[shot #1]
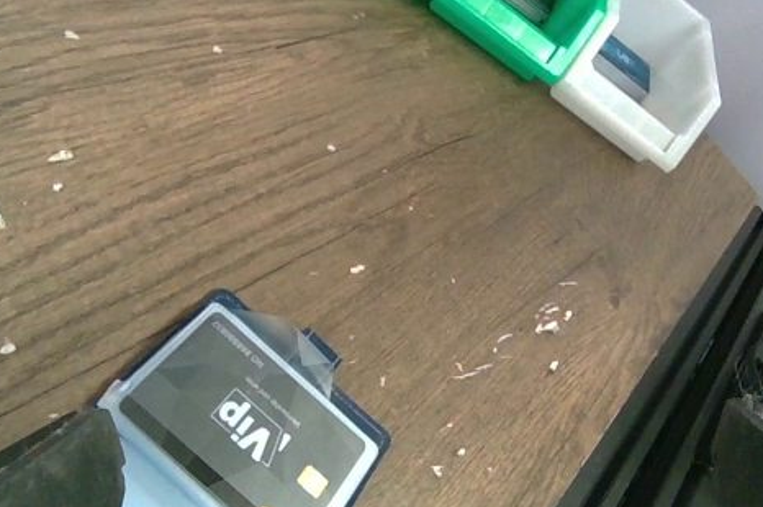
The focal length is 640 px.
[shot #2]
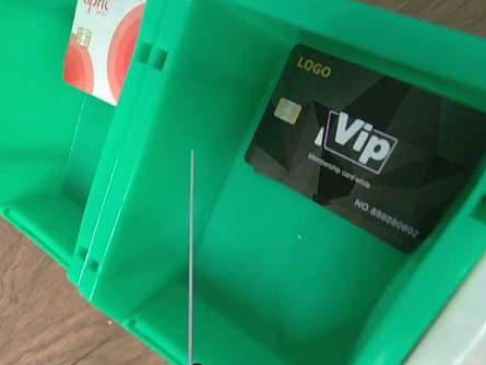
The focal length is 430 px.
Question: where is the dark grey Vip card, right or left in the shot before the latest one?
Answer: left

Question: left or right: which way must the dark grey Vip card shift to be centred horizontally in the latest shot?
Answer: left

